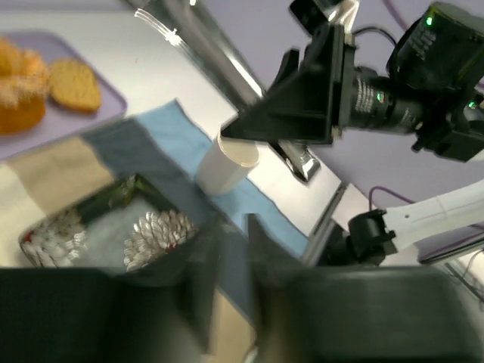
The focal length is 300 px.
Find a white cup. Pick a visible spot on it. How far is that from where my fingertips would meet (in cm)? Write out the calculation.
Where the fingertips would meet: pixel (232, 218), depth ~ 14.9 cm
White cup: pixel (229, 159), depth ~ 45.9 cm
Ahead = object depth - fingertip depth = 45.9 - 14.9 = 31.0 cm
Right of the fingertips ~ -1.7 cm
Down from the fingertips ~ -5.7 cm
Total distance = sqrt(ahead**2 + right**2 + down**2) = sqrt(31.0**2 + (-1.7)**2 + (-5.7)**2) = 31.6 cm
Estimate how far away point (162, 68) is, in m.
0.685
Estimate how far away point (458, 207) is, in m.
0.460
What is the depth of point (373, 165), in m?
0.790
